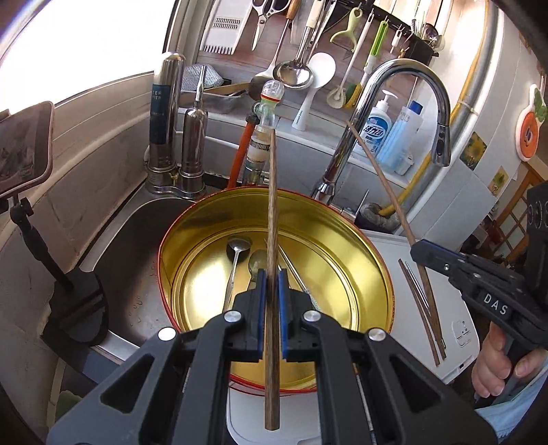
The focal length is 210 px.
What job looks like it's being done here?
A gripper seems to be handling long, thin utensils around a big bowl at a kitchen sink.
quick q: the point at (301, 286) farther from cam than the point at (369, 122)? (Y/N)
N
i need the depth for the point at (433, 121)
(Unit: cm) Roughly is fine.
39 centimetres
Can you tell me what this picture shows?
It shows a kitchen sink area with a large yellow bowl holding spoons, a metal faucet, bottles and hanging utensils, with black gripper parts in the foreground.
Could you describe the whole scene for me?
A large bowl with a yellow inside and a red rim sits by a metal sink, with a few spoons in it and a long wooden stick in front of it. Behind it are bottles, a curved metal faucet and many kitchen utensils hanging on the wall. Black gripper parts reach in from the bottom and the right, where a person's hand is also visible.
